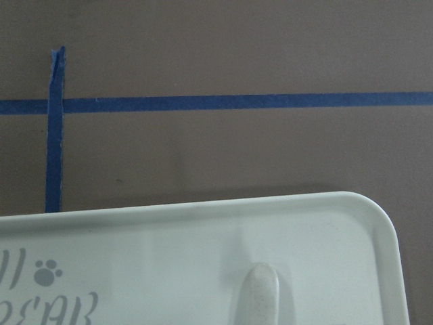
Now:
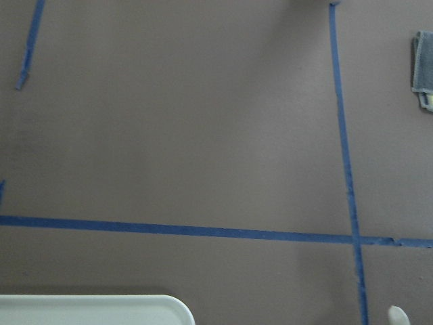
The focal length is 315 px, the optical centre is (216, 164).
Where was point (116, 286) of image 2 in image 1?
[262, 189]
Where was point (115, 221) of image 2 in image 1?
[241, 93]
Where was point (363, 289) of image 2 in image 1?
out of view
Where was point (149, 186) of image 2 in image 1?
[282, 37]
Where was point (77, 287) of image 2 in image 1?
[204, 195]
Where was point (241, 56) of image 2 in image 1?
out of view
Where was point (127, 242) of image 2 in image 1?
[265, 123]
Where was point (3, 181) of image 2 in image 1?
[62, 47]
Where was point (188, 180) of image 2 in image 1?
[340, 24]
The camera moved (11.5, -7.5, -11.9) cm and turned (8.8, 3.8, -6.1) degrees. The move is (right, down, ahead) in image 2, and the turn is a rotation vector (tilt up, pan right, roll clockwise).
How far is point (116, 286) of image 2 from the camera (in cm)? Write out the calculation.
Same point in image 1: (262, 189)
Lens distortion: small
Without the rotation = (262, 189) rotated by (-8.8, -3.8, 6.1) degrees = (236, 242)
Parallax in x = 236 - 116 = 120 px
Pixels from centre = 236 - 216 = 20 px
Depth = (focal length * move right - pixels from centre * move ahead) / parallax = (315 * 11.5 - 20 * (-11.9)) / 120 = (3622.5 - (-238)) / 120 = 3860.5 / 120 = 32.2 cm
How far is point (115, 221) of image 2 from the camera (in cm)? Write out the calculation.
Same point in image 1: (241, 93)
Lens distortion: small
Without the rotation = (241, 93) rotated by (-8.8, -3.8, 6.1) degrees = (224, 144)
Parallax in x = 224 - 115 = 109 px
Pixels from centre = 224 - 216 = 8 px
Depth = (focal length * move right - pixels from centre * move ahead) / parallax = (315 * 11.5 - 8 * (-11.9)) / 109 = (3622.5 - (-95.2)) / 109 = 3717.7 / 109 = 34.1 cm
